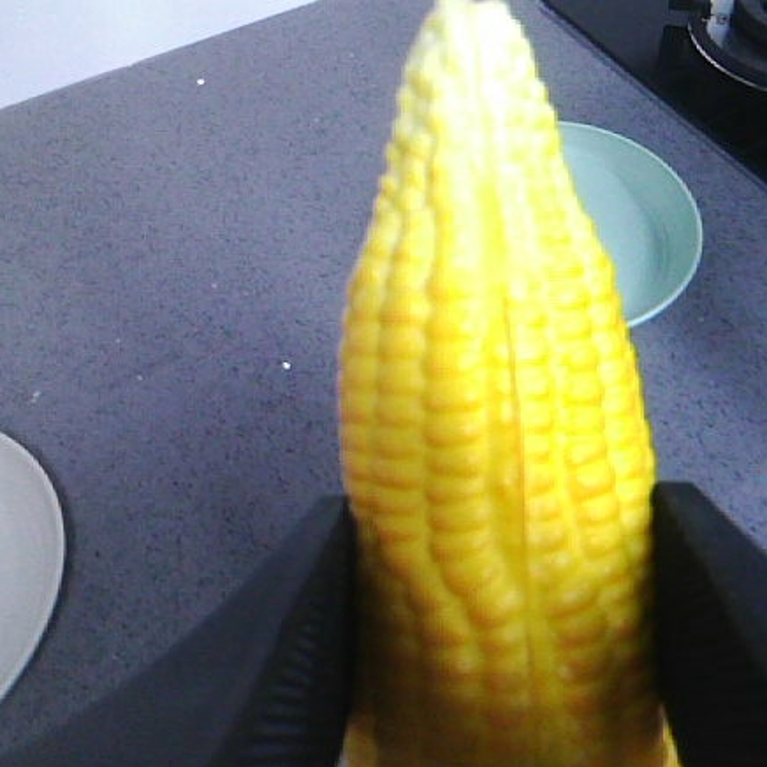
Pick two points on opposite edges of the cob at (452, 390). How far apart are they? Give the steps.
Actual size ≈ 3.8 cm
Edge pixels: (341, 392), (641, 387)
Size in the image = sqrt((641 - 341)^2 + (392 - 387)^2) = 300 px
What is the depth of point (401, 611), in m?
0.085
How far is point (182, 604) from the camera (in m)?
0.443
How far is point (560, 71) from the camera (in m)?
0.719
